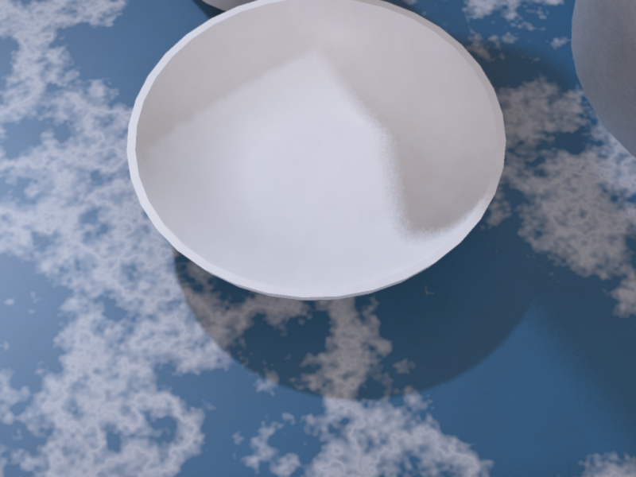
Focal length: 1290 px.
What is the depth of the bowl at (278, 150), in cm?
45.9
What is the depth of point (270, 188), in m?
0.485
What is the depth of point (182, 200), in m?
0.472
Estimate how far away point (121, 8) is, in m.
0.540
